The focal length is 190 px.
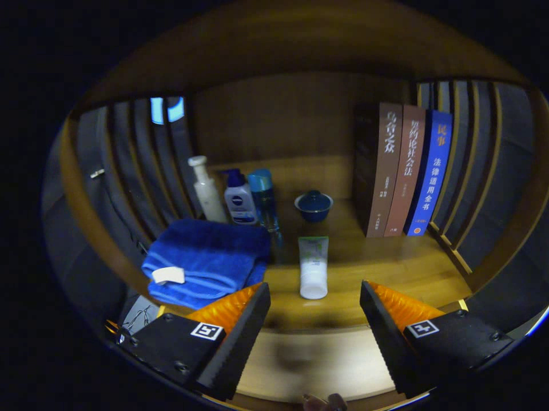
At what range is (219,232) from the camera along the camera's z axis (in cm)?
29.3

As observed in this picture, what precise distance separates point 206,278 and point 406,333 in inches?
9.33

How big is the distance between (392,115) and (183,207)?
1.428ft

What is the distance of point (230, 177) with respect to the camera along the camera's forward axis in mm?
353

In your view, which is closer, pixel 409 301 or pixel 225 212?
pixel 409 301

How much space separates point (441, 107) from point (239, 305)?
44.6cm

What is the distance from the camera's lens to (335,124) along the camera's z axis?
1.176ft

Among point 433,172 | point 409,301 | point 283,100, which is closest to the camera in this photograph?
point 409,301

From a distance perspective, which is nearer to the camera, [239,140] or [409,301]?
[409,301]

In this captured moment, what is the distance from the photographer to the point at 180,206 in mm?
373

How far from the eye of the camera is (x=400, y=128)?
197 mm

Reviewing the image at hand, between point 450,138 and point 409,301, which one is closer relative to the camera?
point 409,301

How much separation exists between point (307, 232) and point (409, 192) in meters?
0.208

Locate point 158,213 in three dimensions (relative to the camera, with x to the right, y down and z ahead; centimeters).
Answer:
(-22.1, 1.3, 30.0)

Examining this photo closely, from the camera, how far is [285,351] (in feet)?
0.545

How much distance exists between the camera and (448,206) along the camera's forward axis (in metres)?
0.228

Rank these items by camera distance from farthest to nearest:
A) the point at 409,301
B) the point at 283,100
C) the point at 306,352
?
1. the point at 283,100
2. the point at 306,352
3. the point at 409,301

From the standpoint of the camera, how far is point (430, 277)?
197 millimetres

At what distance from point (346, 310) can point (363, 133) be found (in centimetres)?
33.5

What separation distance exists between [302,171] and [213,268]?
31.3 cm

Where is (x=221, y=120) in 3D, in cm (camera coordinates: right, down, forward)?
(-13.5, -22.6, 38.8)

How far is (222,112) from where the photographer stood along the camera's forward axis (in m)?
0.376

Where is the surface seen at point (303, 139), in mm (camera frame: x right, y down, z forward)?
(58, -169, 390)
